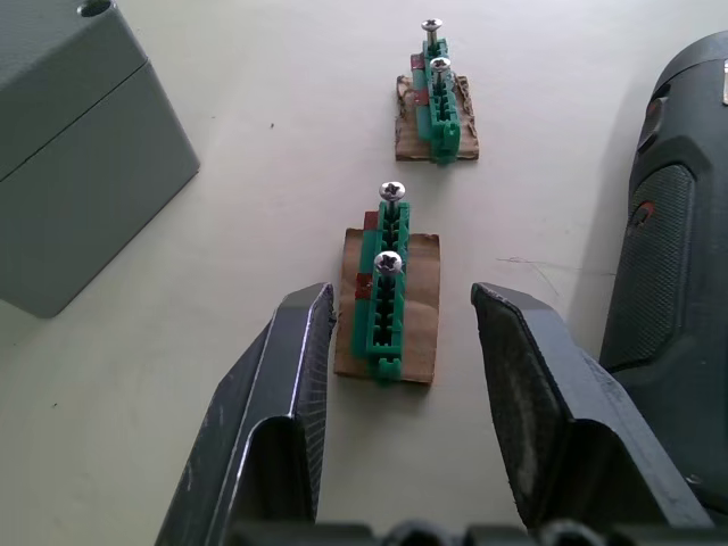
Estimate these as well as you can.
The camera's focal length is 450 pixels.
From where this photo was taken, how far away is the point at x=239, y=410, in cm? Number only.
6.2

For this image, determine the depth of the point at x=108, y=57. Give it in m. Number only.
0.108

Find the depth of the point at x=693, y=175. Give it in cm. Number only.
9.9

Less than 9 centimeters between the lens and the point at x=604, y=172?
No

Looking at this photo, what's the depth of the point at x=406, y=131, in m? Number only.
0.148

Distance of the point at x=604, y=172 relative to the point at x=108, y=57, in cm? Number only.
14.0

